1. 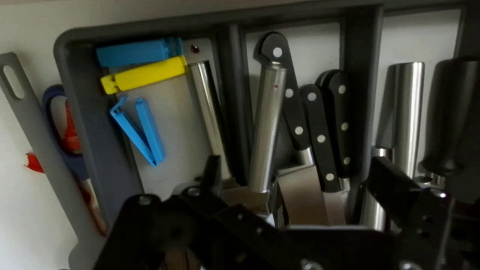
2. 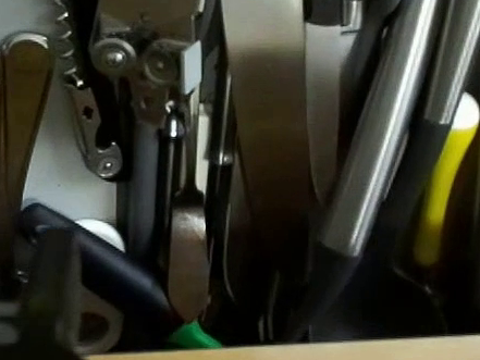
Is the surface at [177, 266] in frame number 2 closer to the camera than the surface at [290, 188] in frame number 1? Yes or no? No.
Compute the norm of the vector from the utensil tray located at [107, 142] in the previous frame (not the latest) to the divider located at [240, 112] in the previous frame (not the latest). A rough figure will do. About 105 millimetres.
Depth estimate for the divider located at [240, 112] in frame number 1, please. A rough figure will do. About 222 millimetres.
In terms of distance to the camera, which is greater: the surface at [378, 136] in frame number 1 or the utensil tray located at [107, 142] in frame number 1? The surface at [378, 136] in frame number 1.
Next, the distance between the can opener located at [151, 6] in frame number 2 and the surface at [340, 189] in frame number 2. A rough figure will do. About 144 millimetres.
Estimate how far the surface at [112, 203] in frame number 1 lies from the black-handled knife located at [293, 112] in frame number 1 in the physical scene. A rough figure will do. About 163 millimetres.
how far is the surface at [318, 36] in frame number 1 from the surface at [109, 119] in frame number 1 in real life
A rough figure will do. About 181 millimetres.
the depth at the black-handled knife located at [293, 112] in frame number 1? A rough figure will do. About 229 millimetres.
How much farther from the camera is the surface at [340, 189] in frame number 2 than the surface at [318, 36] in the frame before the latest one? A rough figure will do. 189 millimetres.
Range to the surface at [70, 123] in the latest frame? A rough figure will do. About 391 millimetres.
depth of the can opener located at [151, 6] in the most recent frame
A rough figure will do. About 335 millimetres.
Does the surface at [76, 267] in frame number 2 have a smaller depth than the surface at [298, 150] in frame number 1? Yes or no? Yes.
